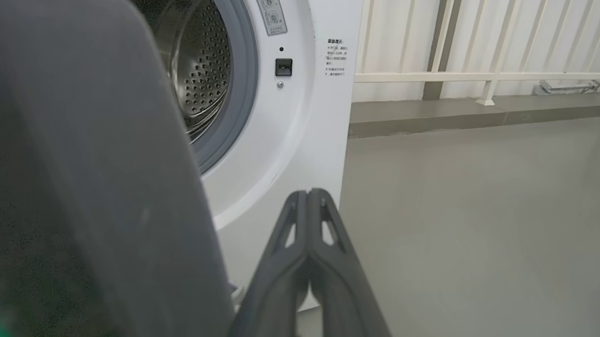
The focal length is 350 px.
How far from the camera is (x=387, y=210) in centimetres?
95.5

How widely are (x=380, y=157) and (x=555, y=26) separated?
1177 mm

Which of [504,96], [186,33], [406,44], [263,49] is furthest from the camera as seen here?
[504,96]

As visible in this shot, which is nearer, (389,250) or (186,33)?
(186,33)

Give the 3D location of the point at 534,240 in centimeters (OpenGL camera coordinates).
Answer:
(59.4, -18.4, -87.6)

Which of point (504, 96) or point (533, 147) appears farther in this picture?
point (504, 96)

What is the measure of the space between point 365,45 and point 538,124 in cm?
98.2

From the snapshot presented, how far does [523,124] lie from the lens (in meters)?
1.623

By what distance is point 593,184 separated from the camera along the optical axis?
1.150 metres

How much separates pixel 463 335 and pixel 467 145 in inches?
36.01

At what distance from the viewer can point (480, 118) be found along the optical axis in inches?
60.95

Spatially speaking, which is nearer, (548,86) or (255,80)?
(255,80)

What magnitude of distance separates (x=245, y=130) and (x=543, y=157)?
1329mm

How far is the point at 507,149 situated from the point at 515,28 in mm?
602

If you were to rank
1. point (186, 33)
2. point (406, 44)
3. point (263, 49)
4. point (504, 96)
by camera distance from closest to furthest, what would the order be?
point (263, 49) → point (186, 33) → point (406, 44) → point (504, 96)

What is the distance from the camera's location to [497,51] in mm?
1505

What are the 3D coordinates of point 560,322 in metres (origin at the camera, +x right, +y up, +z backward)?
(0.499, -0.297, -0.662)

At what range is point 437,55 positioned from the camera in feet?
4.722

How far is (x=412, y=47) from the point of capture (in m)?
1.445

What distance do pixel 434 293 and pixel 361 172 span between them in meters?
0.491

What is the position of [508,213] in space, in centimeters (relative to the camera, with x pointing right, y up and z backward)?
(58.5, -12.9, -97.2)

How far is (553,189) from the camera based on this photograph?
3.610ft

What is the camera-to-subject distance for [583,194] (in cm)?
108.7
